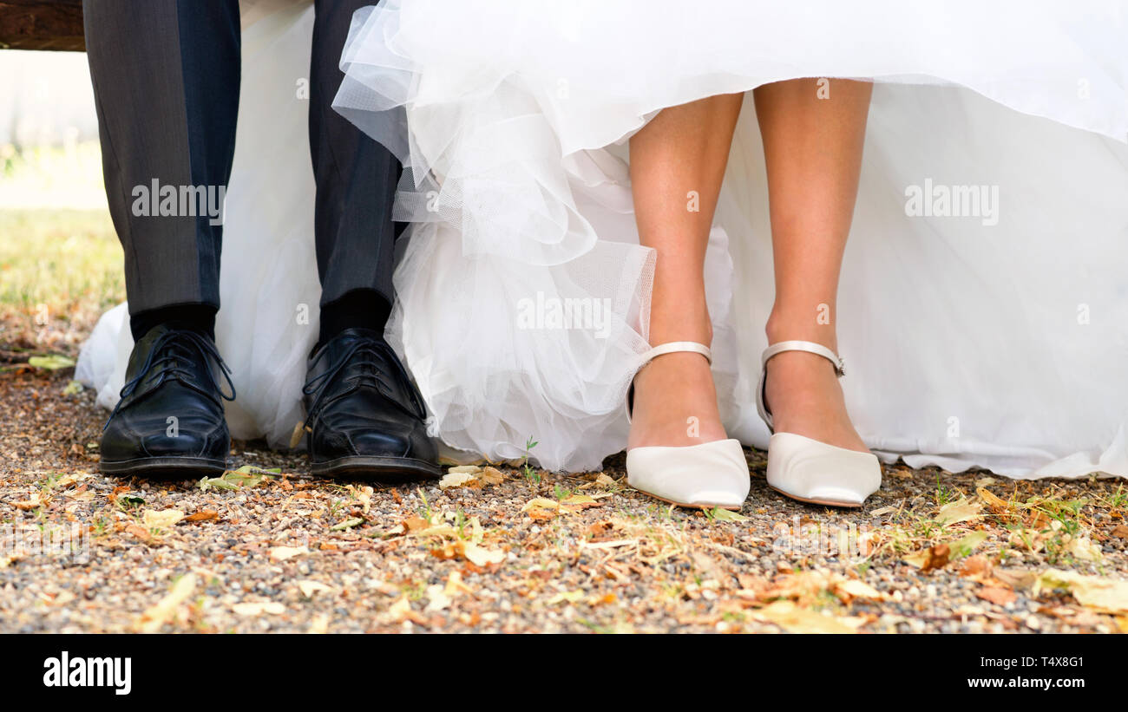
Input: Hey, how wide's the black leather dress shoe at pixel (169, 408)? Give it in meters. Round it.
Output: My estimate is 0.09 meters.
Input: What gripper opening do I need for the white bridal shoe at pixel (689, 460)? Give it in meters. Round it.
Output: Best guess: 0.09 meters.
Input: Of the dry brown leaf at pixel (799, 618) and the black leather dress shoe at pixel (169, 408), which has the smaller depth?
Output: That's the dry brown leaf.
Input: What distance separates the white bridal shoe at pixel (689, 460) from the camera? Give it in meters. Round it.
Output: 1.02 meters, roughly.
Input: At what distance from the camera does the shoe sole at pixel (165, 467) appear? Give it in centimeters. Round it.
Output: 103 centimeters, roughly.
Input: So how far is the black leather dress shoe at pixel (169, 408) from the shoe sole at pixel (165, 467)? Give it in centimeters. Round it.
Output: Around 5 centimeters, point to point.
